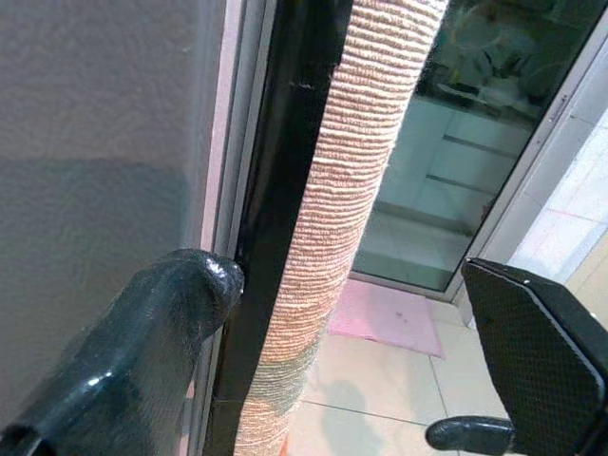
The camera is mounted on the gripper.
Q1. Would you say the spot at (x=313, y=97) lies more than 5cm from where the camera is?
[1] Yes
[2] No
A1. [1] Yes

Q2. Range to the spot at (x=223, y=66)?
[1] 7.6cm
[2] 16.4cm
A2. [1] 7.6cm

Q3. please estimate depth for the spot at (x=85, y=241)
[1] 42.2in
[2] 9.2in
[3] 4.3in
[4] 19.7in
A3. [3] 4.3in

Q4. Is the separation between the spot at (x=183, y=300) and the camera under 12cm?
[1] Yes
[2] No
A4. [1] Yes

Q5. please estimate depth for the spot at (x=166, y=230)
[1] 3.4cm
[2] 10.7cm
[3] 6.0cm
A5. [2] 10.7cm

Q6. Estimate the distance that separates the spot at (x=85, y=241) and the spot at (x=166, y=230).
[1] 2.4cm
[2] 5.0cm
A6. [1] 2.4cm

